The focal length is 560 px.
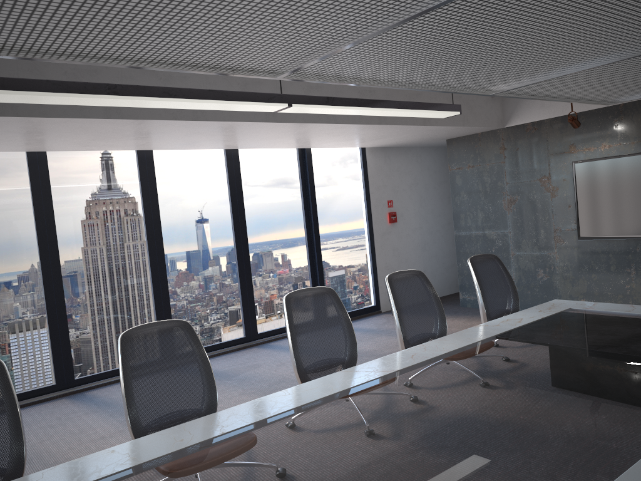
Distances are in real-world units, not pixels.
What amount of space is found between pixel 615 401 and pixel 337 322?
5.68 feet

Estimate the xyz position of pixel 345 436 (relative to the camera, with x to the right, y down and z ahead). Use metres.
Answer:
(0.10, 0.80, 2.26)

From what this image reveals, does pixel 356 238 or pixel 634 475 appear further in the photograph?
pixel 356 238

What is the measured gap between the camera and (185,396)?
287cm

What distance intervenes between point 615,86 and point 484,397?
8.23 feet

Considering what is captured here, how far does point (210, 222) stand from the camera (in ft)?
22.9

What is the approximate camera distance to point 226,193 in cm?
713

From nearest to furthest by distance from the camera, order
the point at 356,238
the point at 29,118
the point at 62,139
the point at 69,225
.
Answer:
1. the point at 29,118
2. the point at 62,139
3. the point at 69,225
4. the point at 356,238

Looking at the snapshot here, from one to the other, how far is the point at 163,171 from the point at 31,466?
11.7ft

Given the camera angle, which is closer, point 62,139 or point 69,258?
point 62,139

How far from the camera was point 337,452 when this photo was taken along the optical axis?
212 cm

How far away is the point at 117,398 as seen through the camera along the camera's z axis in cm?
558

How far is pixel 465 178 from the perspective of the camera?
8132 mm

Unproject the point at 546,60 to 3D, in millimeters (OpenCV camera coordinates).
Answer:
(1150, -915, 2822)

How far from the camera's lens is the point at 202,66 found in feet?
7.56

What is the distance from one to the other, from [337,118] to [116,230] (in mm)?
2781

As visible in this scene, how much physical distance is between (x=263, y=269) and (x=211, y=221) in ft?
3.24

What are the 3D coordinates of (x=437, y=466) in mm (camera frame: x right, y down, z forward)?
(405, 784, 1924)

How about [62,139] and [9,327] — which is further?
[9,327]

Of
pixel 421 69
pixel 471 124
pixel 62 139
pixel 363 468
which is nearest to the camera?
pixel 363 468

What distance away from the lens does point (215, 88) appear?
4.88 metres

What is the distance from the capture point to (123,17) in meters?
1.69

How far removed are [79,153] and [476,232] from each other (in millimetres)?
5361
